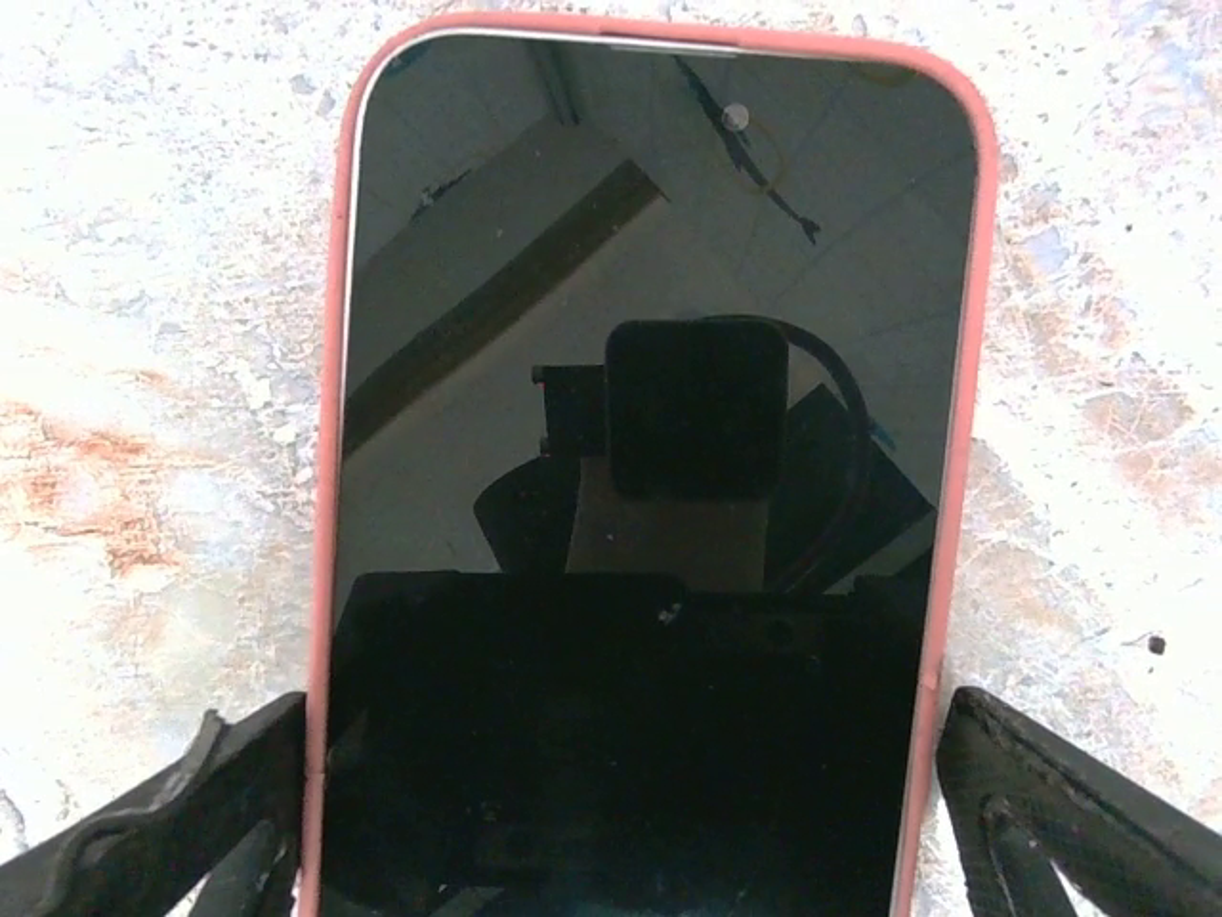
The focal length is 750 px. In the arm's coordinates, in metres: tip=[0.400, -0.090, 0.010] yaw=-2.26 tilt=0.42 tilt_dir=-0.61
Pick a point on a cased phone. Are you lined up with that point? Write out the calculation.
Cased phone: pixel (650, 383)
Going straight down, the gripper lands at: (634, 732)
Gap right in the picture ≈ 0.003 m
Gap up in the picture ≈ 0.044 m
Picture right, in the arm's axes = (cos(yaw), sin(yaw)) = (cos(-2.26), sin(-2.26)) = (-0.636, -0.772)
Picture up, in the arm's axes = (-sin(yaw), cos(yaw)) = (0.772, -0.636)
Move = gap right × picture right + gap up × picture up = 0.003 × (-0.636, -0.772) + 0.044 × (0.772, -0.636) = (0.032, -0.030) m
Target = tip + move = (0.400, -0.090) + (0.032, -0.030) = (0.432, -0.120) m
Distance to move = √(0.032² + (-0.030)²) = 0.044 m
Lined up (within 0.02 m)? 0.044 ≥ 0.02, so no
